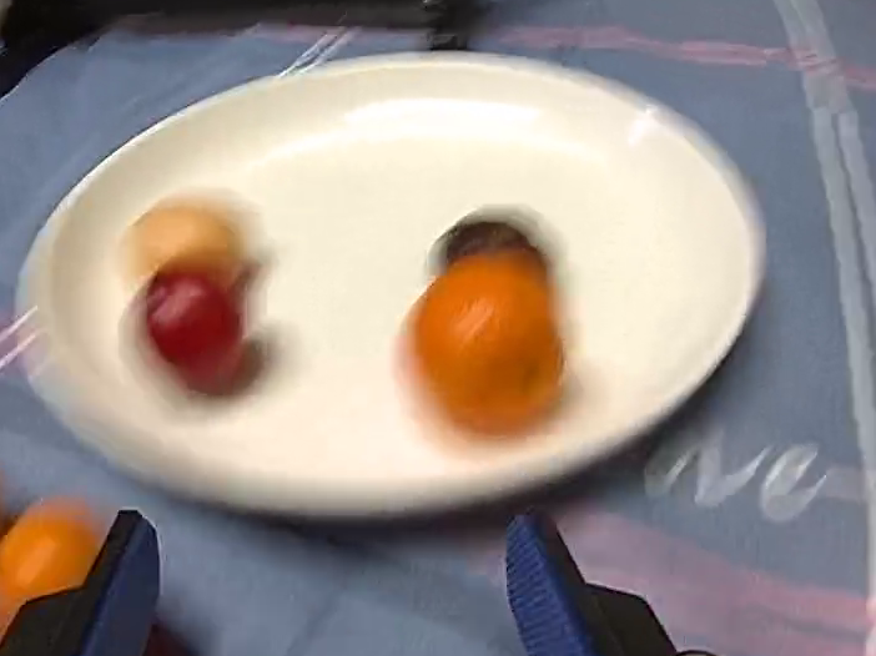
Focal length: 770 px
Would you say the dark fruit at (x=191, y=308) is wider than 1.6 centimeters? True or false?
True.

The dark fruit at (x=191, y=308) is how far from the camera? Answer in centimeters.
It's roughly 21.8 centimeters from the lens.

